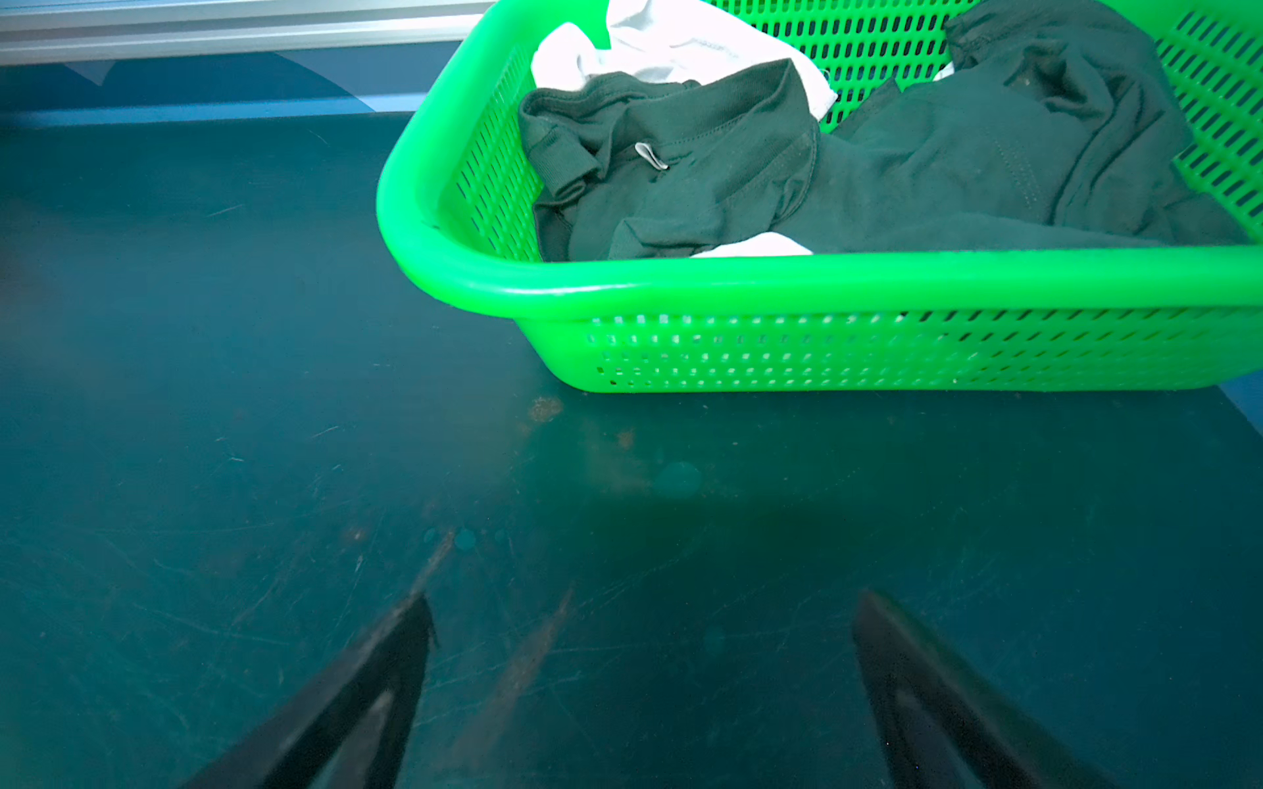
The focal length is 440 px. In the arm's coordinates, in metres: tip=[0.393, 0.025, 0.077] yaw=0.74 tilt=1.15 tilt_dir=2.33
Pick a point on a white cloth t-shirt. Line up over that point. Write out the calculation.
White cloth t-shirt: at (683, 33)
Spot straight below the gripper: (637, 668)
Error right in the image: about 0.035 m
Error up in the image: about 0.296 m
Image right, in the arm's axes = (cos(yaw), sin(yaw)) = (cos(0.74), sin(0.74)) = (0.738, 0.674)
Image up, in the arm's axes = (-sin(yaw), cos(yaw)) = (-0.674, 0.738)
Move = error right * image right + error up * image up = 0.035 * (0.738, 0.674) + 0.296 * (-0.674, 0.738) = (-0.174, 0.242) m
Goal = tip + move = (0.393, 0.025) + (-0.174, 0.242) = (0.219, 0.267) m
Length of the move = sqrt((-0.174)^2 + 0.242^2) = 0.298 m
Lined up before moving (within 0.02 m)? 0.298 >= 0.02, so no
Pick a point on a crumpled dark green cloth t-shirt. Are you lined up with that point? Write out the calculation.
Crumpled dark green cloth t-shirt: at (923, 178)
Spot straight below the gripper: (637, 668)
Error right in the image: about 0.141 m
Error up in the image: about 0.178 m
Image right, in the arm's axes = (cos(yaw), sin(yaw)) = (cos(0.74), sin(0.74)) = (0.738, 0.674)
Image up, in the arm's axes = (-sin(yaw), cos(yaw)) = (-0.674, 0.738)
Move = error right * image right + error up * image up = 0.141 * (0.738, 0.674) + 0.178 * (-0.674, 0.738) = (-0.016, 0.226) m
Goal = tip + move = (0.393, 0.025) + (-0.016, 0.226) = (0.377, 0.251) m
Length of the move = sqrt((-0.016)^2 + 0.226^2) = 0.227 m
Lined up (within 0.02 m)? 0.227 >= 0.02, so no
